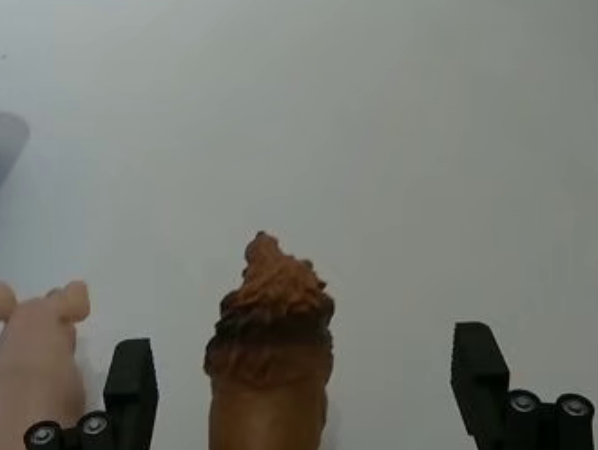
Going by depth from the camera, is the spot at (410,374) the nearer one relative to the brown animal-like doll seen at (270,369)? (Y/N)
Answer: N
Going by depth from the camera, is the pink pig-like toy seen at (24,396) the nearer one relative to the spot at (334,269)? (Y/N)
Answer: Y
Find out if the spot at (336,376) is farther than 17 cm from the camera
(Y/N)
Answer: Y
